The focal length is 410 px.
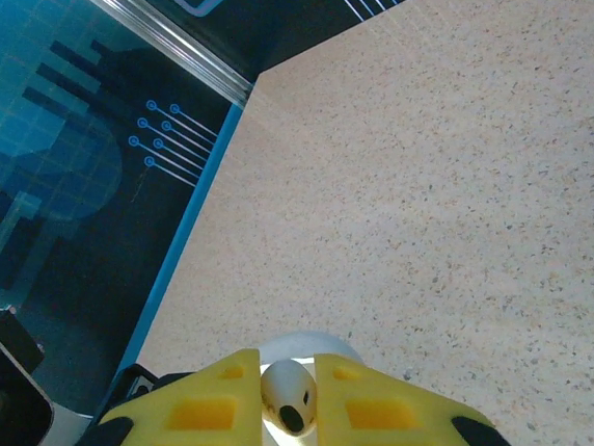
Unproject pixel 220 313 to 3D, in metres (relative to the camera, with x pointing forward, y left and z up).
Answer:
(0.500, 0.095, -0.112)

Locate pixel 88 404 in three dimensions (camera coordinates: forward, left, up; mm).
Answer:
(650, 342, -298)

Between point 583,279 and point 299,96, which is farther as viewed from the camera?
point 299,96

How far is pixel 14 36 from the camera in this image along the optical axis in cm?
58.6

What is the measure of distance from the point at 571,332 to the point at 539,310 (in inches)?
0.80

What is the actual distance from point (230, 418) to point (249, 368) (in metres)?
0.013

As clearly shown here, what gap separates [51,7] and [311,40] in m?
0.408

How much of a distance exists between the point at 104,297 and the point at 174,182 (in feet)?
0.772

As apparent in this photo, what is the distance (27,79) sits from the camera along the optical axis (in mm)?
596

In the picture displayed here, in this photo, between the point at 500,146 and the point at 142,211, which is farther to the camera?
the point at 142,211

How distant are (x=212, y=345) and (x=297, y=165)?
0.244 metres

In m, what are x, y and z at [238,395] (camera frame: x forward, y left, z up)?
(0.070, 0.010, -0.030)

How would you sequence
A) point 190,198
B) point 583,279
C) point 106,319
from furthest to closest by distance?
1. point 190,198
2. point 106,319
3. point 583,279

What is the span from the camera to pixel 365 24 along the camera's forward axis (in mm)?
551

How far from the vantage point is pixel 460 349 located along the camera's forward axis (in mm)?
271

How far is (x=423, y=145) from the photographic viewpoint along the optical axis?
0.377 meters

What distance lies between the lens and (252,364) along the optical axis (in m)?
0.083

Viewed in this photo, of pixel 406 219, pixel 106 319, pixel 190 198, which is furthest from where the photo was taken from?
pixel 190 198

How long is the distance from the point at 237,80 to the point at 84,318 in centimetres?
51.2

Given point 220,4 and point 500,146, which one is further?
point 220,4

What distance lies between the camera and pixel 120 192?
26.95 inches

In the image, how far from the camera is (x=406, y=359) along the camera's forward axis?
29.6 centimetres

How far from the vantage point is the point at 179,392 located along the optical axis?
71 mm
